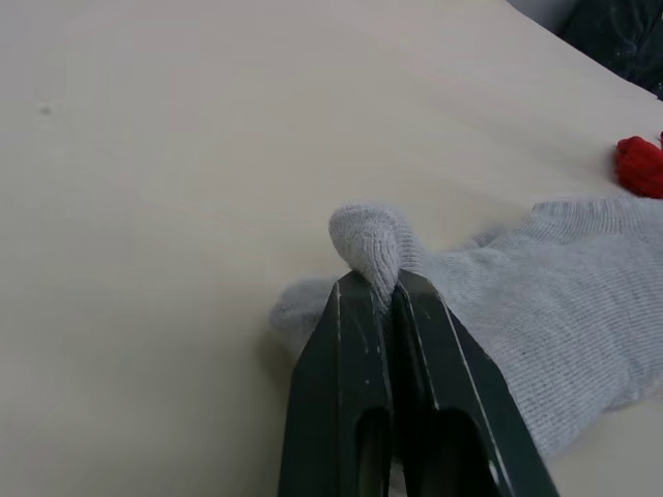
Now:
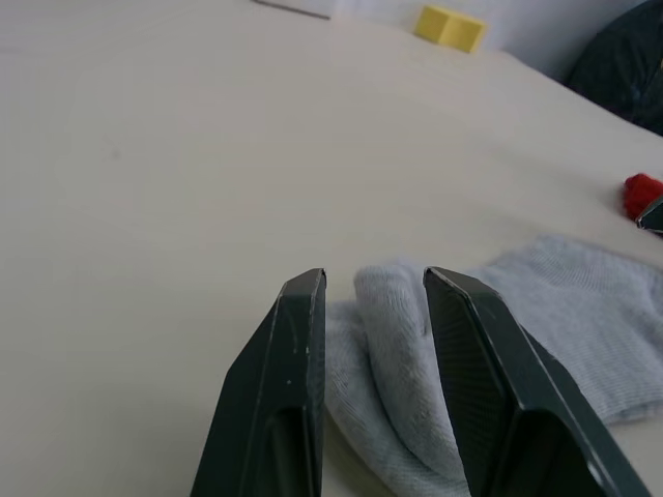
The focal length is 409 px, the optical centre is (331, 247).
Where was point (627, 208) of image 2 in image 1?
[619, 174]
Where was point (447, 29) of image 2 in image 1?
out of view
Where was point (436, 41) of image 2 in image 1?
out of view
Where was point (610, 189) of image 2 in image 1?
[603, 156]
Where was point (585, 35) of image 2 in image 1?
out of view
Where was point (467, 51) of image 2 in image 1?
out of view
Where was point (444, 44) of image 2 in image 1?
out of view
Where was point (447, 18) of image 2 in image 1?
out of view
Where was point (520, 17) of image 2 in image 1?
out of view
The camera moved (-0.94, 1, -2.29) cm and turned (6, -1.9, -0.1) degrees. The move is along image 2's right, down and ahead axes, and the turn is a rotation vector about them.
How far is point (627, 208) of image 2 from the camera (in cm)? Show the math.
In image 1: (619, 174)
Lens distortion: small
With the camera's turn undone = (619, 174) rotated by (-6, 1.9, 0.1) degrees = (636, 217)
Disparity in x = 636 - 627 = 9 px, too small to triangulate
Depth by eye ≈ 32.3 cm
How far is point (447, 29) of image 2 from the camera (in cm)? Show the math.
In image 1: out of view, so can't triangulate
Depth by eye ≈ 66.4 cm
